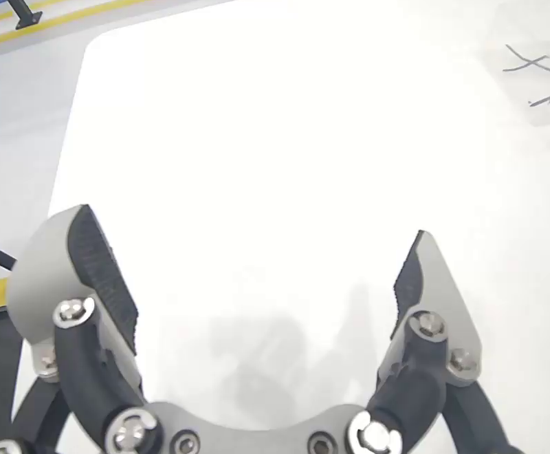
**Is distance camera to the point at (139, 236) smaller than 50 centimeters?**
Yes.

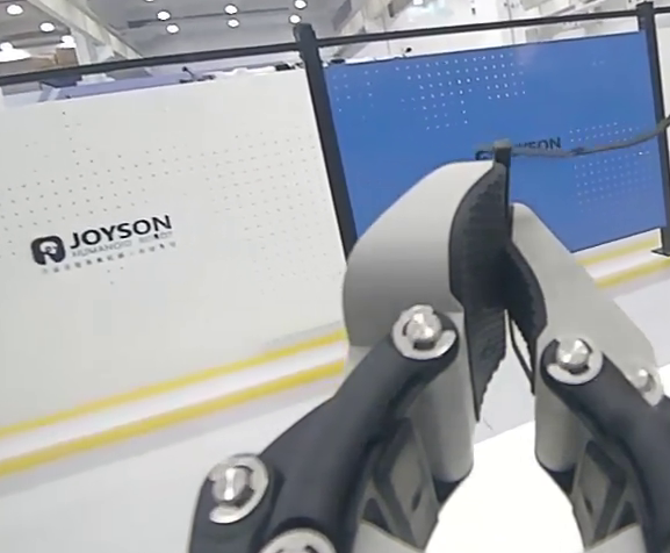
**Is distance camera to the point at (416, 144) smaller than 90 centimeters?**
No.

